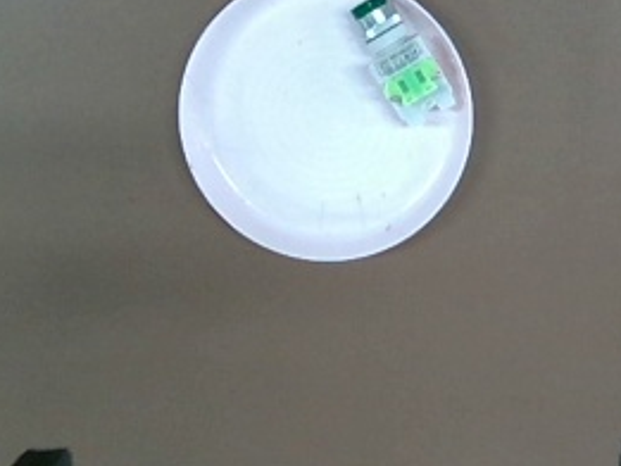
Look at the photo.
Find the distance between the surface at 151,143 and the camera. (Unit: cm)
61.4
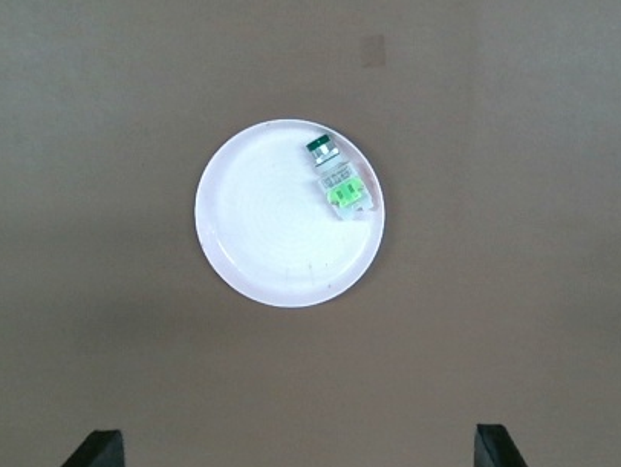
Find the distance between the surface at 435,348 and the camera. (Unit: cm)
60.8
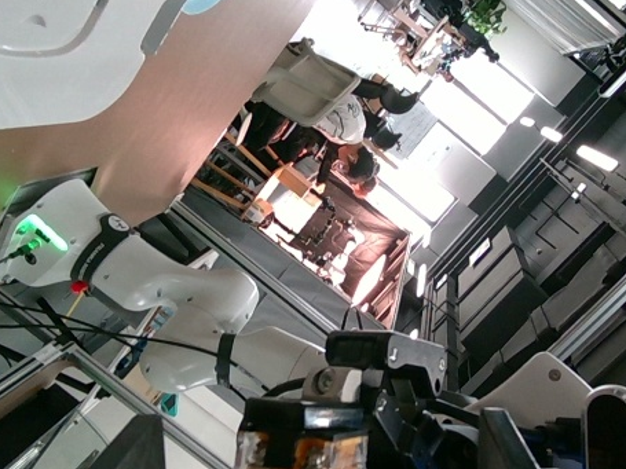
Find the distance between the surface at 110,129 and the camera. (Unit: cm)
97.5
